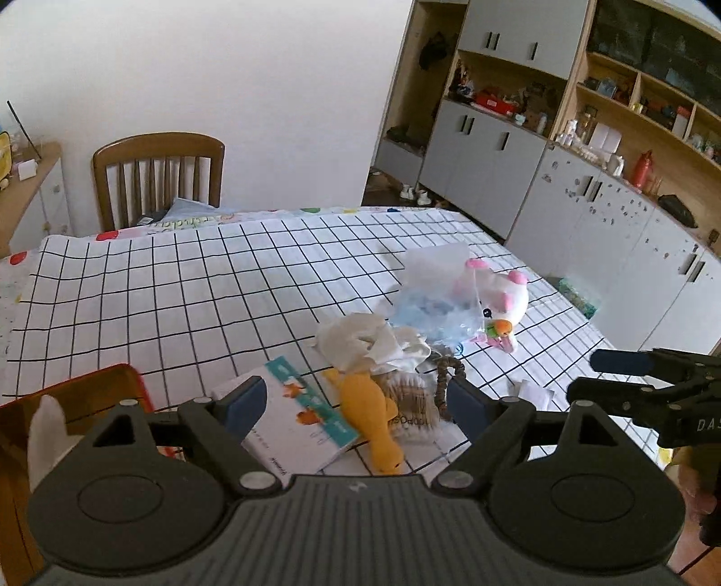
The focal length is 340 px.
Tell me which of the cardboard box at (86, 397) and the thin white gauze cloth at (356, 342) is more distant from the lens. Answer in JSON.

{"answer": "thin white gauze cloth"}

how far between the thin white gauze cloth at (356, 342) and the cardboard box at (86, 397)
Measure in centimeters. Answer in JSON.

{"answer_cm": 28}

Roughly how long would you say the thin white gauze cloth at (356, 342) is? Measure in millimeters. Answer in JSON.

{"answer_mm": 124}

